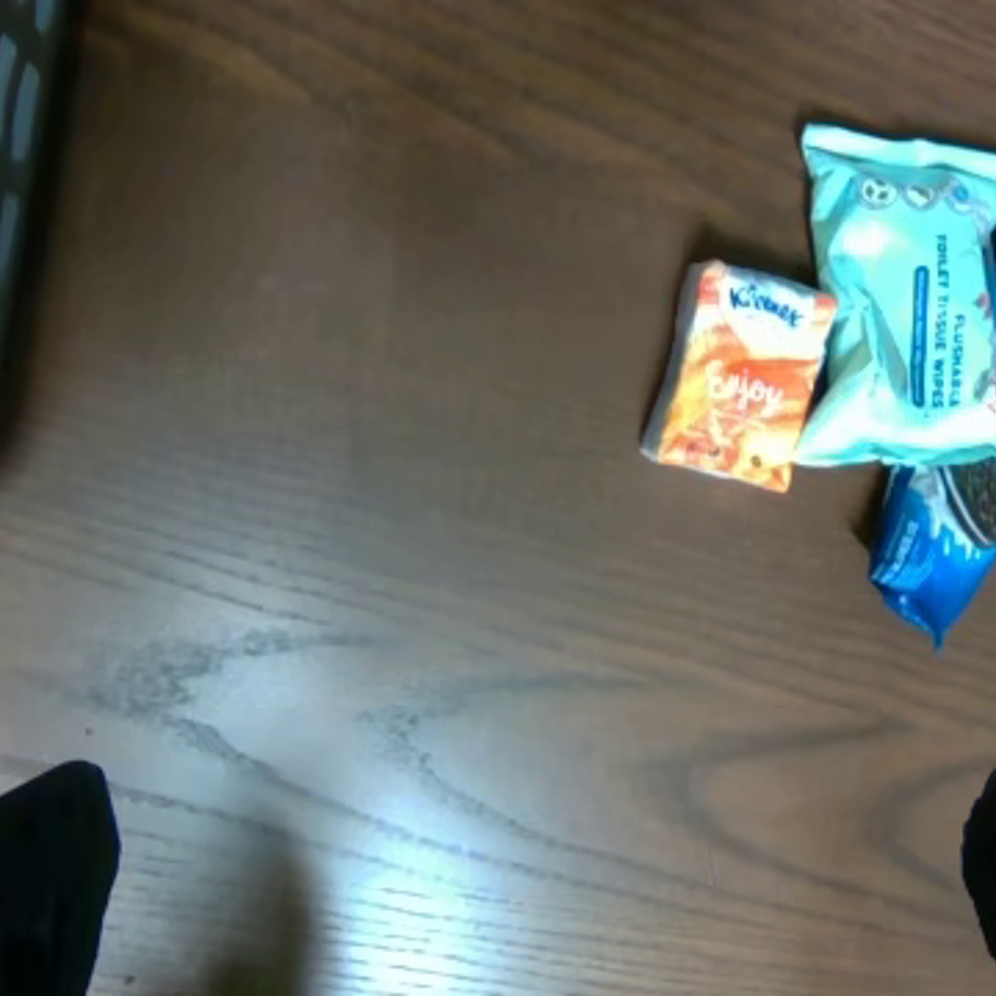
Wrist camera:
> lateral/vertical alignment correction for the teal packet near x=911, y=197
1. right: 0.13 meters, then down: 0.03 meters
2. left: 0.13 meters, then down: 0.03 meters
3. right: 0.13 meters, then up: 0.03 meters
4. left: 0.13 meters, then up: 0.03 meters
3. right: 0.13 meters, then up: 0.03 meters
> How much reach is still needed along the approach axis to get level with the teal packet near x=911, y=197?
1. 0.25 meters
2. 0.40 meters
1. 0.25 meters
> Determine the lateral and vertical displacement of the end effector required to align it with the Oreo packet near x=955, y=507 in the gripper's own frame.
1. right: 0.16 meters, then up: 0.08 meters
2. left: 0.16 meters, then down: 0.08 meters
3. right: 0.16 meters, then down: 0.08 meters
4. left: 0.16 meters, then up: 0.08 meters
3. right: 0.16 meters, then down: 0.08 meters
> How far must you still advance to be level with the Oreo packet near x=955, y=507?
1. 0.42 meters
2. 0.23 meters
2. 0.23 meters
